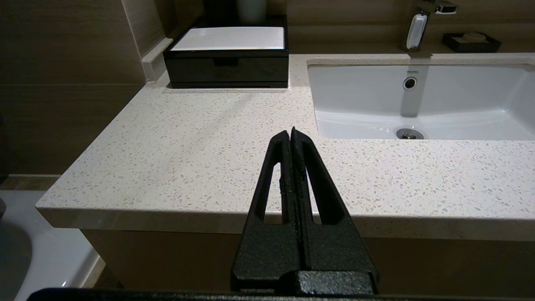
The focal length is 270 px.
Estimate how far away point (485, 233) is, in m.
0.29
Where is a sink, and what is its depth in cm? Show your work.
Location: (493, 96)
Edge pixels: (421, 65), (421, 133)
Apparent span = 133 - 65 = 68 px
Actual span: about 15.2 cm
Depth = focal length * actual span / apparent span = 270 * 15.2 / 68 = 60.4 cm
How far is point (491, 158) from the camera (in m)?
0.33
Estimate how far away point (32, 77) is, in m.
0.54
